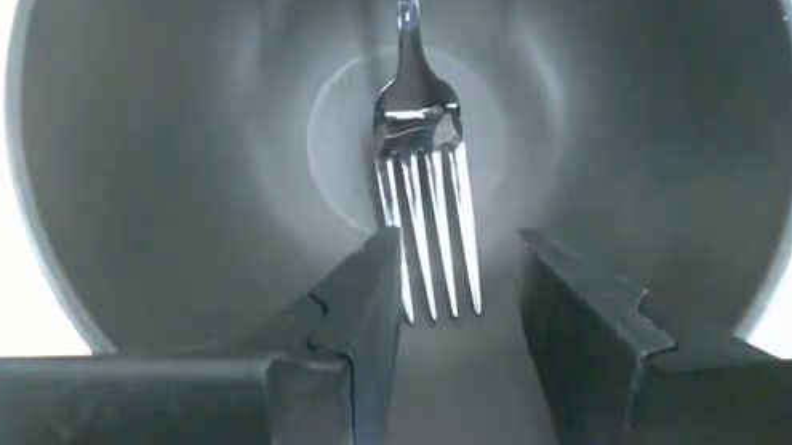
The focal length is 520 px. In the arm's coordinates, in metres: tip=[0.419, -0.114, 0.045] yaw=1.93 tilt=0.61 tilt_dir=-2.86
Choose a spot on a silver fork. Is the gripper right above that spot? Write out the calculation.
Silver fork: pixel (418, 173)
Spot straight below the gripper: (436, 261)
Gap right in the picture: about -0.005 m
Gap up in the picture: about 0.026 m
Picture right, in the arm's axes = (cos(yaw), sin(yaw)) = (cos(1.93), sin(1.93)) = (-0.352, 0.936)
Picture up, in the arm's axes = (-sin(yaw), cos(yaw)) = (-0.936, -0.352)
Move = gap right * picture right + gap up * picture up = -0.005 * (-0.352, 0.936) + 0.026 * (-0.936, -0.352) = (-0.023, -0.014) m
Goal = tip + move = (0.419, -0.114) + (-0.023, -0.014) = (0.396, -0.128) m
Length of the move = sqrt((-0.023)^2 + (-0.014)^2) = 0.027 m
Lined up (within 0.02 m)? 0.027 >= 0.02, so no
